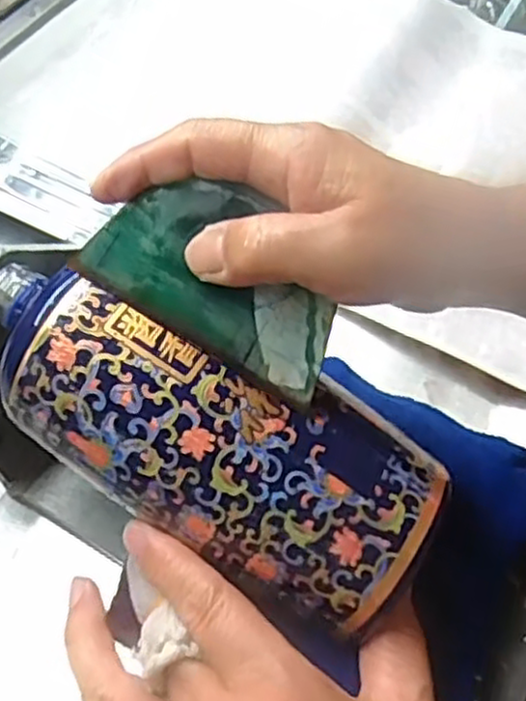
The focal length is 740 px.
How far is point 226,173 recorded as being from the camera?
0.818 feet

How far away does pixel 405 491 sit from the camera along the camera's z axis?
0.259 meters

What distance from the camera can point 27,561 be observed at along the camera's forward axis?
36.7 cm

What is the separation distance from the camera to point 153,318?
10.29 inches

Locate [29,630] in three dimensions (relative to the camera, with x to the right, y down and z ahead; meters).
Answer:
(-0.110, 0.129, 0.352)

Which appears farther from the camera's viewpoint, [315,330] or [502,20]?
[502,20]

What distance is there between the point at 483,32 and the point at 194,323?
0.414m

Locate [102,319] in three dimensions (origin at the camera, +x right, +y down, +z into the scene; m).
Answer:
(-0.057, -0.012, 0.259)

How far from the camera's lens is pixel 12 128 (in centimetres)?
52.4

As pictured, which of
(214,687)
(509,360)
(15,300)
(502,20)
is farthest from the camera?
(502,20)

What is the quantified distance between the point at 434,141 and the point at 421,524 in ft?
1.072

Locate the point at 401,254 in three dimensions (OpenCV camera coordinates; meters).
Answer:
(0.043, -0.031, 0.232)

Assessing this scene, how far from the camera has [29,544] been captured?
1.217ft

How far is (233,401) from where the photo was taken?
0.837ft

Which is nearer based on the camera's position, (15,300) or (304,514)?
(304,514)

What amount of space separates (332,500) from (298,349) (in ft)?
0.168

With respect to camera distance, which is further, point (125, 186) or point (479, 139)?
point (479, 139)

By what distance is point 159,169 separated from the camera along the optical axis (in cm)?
25.0

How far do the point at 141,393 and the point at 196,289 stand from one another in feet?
0.134

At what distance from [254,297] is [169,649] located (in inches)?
4.64

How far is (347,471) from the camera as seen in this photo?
25.5cm

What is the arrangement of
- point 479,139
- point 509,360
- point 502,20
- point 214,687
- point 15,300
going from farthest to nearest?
1. point 502,20
2. point 479,139
3. point 509,360
4. point 15,300
5. point 214,687

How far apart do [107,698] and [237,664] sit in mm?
44
